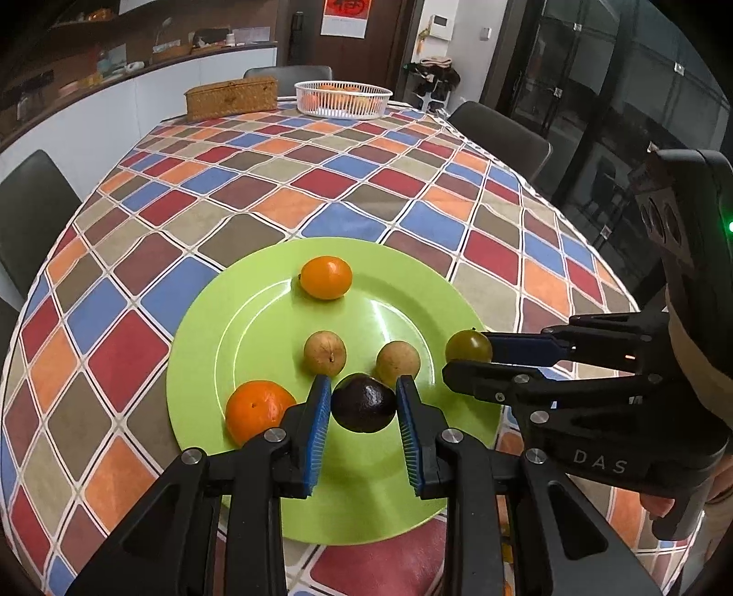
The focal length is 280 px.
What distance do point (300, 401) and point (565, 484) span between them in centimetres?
14.6

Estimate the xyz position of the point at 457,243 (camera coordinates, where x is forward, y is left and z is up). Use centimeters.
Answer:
(29.2, -10.3, 7.6)

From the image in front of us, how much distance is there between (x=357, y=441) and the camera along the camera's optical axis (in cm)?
15.3

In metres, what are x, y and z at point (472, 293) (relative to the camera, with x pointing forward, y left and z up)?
(0.248, -0.101, 0.017)

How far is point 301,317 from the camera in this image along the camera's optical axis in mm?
199

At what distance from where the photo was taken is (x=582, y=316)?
0.441 feet

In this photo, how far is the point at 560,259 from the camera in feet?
1.07

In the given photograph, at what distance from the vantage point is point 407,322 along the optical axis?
0.21 m

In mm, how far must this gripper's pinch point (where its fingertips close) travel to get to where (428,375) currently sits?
71

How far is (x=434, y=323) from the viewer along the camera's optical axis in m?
0.20

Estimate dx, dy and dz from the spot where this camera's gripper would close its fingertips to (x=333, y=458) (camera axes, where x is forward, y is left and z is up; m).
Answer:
(0.014, 0.017, -0.048)

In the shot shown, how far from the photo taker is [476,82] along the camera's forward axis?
1279mm

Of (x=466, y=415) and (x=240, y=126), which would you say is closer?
(x=466, y=415)

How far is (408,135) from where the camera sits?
534 millimetres

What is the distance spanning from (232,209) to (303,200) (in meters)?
0.08

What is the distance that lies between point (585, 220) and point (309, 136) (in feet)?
4.30

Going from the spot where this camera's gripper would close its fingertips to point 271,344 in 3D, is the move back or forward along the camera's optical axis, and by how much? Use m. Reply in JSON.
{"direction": "forward", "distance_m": 0.051}

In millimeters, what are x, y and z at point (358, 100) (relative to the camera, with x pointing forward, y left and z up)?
(537, 14, 506)

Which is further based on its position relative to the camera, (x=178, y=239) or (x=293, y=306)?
(x=178, y=239)

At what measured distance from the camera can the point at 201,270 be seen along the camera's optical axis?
0.22m

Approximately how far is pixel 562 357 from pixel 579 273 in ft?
0.96

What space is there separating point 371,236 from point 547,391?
0.22 m

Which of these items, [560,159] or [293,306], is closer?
[293,306]

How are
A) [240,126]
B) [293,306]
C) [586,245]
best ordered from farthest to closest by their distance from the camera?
[240,126] → [586,245] → [293,306]

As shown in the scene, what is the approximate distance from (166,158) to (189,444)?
512mm

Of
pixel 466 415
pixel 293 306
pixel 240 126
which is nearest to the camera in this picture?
pixel 466 415

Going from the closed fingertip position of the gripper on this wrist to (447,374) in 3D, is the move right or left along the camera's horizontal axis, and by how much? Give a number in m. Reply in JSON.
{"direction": "right", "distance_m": 0.044}
